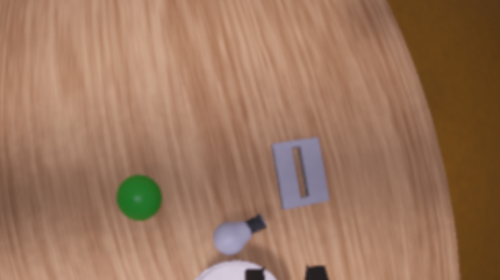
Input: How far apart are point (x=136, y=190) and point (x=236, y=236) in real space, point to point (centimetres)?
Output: Approximately 9.6cm.
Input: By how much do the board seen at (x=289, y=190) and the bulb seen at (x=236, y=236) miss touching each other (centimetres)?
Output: Approximately 2.3cm.
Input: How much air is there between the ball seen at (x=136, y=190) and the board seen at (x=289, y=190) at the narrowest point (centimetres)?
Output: Approximately 11.2cm.
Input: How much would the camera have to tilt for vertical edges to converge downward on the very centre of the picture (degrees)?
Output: Approximately 13 degrees.
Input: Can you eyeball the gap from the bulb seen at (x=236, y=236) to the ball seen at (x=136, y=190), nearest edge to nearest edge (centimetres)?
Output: Approximately 5.4cm.
